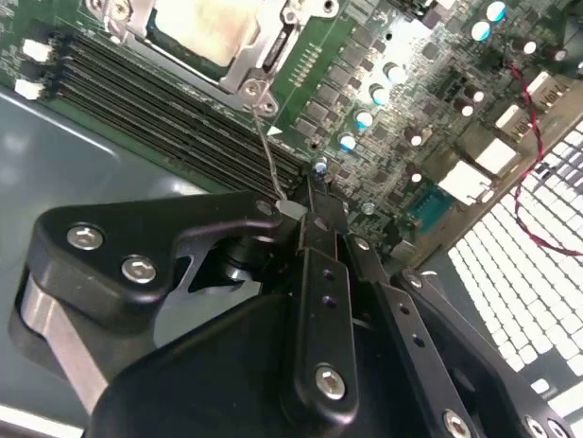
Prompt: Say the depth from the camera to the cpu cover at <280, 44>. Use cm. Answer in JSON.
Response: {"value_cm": 17.8}

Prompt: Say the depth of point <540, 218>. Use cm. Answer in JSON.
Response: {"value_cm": 15.8}

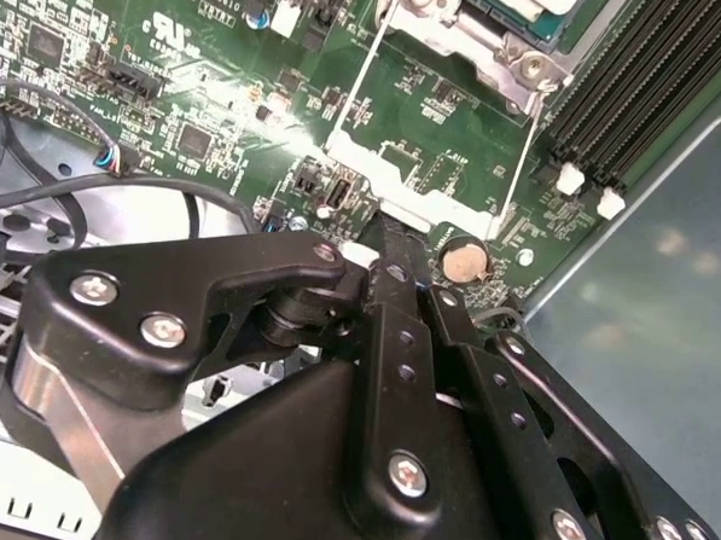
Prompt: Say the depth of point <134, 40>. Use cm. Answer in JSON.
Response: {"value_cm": 16.7}

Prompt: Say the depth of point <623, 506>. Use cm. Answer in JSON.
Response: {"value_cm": 8.6}

